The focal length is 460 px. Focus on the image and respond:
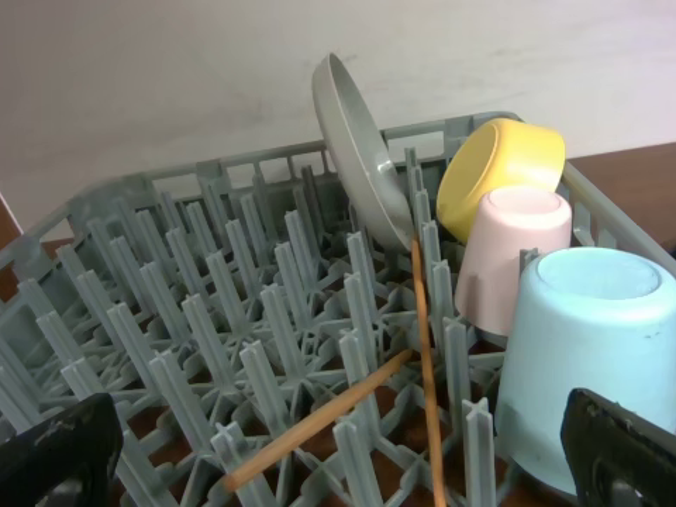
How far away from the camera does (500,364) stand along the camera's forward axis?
295 mm

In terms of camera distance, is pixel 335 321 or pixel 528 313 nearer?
pixel 528 313

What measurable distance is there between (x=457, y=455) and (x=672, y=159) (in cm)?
47.6

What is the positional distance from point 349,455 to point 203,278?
28.4 centimetres

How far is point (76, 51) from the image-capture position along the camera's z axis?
549 millimetres

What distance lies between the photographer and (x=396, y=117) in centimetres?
56.9

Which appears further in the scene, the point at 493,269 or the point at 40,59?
the point at 40,59

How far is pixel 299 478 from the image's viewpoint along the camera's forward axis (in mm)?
258

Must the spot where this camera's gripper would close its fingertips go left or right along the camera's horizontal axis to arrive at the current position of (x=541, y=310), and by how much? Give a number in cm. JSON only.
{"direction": "right", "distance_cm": 7.9}

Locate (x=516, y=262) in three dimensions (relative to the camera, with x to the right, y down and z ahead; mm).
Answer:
(109, 6, 278)

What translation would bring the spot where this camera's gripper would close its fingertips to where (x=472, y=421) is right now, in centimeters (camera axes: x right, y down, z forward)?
(5.3, 3.3, 8.4)

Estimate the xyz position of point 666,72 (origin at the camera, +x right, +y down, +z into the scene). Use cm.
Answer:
(38.6, -21.2, 52.6)

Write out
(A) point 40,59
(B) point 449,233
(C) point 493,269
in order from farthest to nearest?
(A) point 40,59, (B) point 449,233, (C) point 493,269

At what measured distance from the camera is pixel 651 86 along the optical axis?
534 mm

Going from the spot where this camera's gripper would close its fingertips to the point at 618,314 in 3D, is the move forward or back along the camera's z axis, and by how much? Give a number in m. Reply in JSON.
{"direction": "forward", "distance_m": 0.064}

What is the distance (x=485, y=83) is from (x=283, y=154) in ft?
0.840

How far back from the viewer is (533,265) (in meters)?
0.193

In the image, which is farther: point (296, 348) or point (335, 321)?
point (335, 321)

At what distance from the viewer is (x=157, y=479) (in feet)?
0.878

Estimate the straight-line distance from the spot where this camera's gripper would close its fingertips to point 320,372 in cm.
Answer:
23.0

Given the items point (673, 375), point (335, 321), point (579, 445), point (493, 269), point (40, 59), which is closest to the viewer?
point (579, 445)

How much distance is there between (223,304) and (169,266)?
0.123 metres

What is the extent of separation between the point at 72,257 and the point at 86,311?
5.4 centimetres

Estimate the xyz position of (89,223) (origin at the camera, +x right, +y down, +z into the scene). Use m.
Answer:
(-0.262, -0.032, 0.484)

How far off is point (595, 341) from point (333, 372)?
7.21 inches

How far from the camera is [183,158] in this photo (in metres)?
0.612

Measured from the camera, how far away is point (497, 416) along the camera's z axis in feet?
0.733
